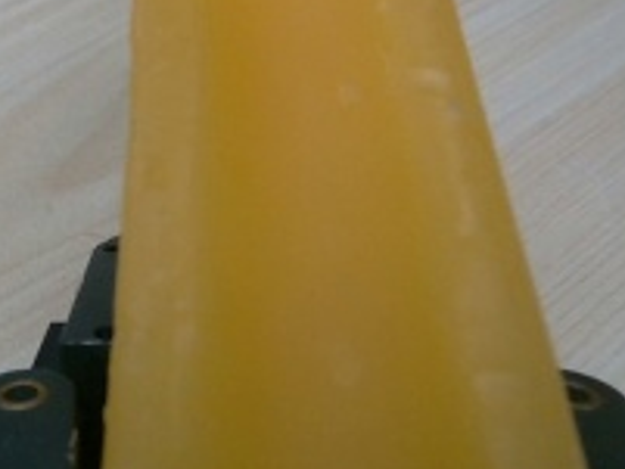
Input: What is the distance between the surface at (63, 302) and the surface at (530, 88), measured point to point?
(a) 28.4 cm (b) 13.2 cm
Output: b
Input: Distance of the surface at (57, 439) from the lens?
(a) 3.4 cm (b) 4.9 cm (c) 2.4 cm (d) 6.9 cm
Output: d
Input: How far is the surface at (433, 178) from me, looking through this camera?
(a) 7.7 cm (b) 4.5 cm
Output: a
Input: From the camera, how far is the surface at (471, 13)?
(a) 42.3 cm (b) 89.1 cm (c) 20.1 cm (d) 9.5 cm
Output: c
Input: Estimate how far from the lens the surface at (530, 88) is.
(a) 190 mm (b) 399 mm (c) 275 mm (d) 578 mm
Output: a
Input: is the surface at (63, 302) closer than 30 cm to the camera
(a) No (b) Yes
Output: b
